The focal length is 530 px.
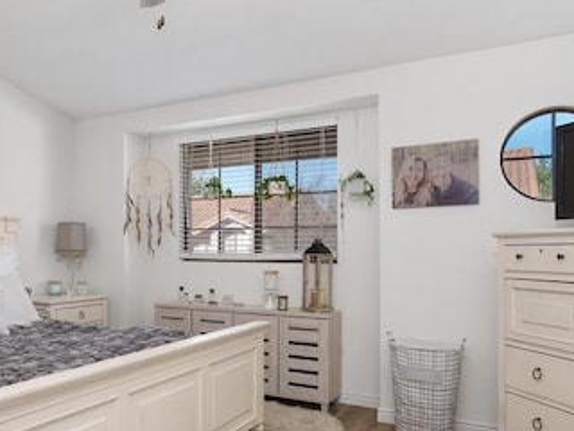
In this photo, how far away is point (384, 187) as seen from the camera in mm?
3818

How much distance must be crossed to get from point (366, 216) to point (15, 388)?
3063 mm

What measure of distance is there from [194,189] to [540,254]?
2.85m

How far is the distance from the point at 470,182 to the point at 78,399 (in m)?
2.75

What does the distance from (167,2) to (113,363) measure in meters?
2.24

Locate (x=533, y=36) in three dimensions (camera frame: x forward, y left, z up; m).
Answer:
(3.45, -1.38, 1.01)

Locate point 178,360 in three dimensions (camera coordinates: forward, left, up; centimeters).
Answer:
(233, 50, -67)

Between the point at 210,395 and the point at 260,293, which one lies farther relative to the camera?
the point at 260,293

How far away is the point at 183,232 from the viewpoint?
4.76 metres

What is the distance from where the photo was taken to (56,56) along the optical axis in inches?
150

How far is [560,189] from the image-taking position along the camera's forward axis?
3.08m

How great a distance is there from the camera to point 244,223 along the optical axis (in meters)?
4.60

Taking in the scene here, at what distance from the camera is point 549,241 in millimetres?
2826

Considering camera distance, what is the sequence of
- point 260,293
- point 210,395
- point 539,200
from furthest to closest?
point 260,293 → point 539,200 → point 210,395

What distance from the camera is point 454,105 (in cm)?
366

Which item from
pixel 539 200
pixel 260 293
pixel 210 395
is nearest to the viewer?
pixel 210 395

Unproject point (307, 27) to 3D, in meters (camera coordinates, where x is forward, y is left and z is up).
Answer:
(3.43, -0.09, 1.14)

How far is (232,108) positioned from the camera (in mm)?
4295

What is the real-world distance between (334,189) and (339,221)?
28 cm

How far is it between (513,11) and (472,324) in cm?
181

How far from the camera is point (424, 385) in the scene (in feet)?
10.9

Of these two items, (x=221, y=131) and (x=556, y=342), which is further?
(x=221, y=131)

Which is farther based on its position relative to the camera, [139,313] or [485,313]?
[139,313]
